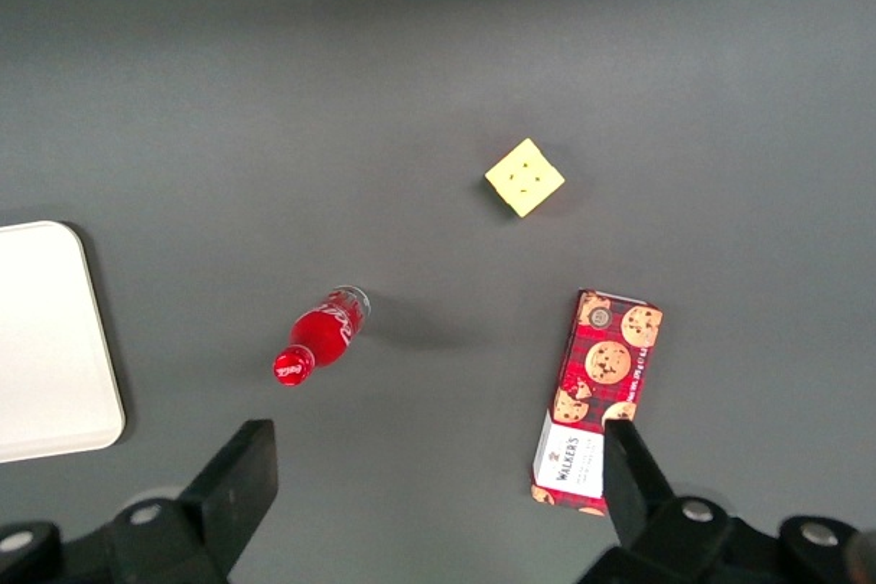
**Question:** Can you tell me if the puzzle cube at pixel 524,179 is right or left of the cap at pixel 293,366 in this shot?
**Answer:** right

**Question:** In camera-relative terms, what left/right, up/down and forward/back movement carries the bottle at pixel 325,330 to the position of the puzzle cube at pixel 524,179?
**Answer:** right 18.3 centimeters, up 14.1 centimeters and forward 5.1 centimeters

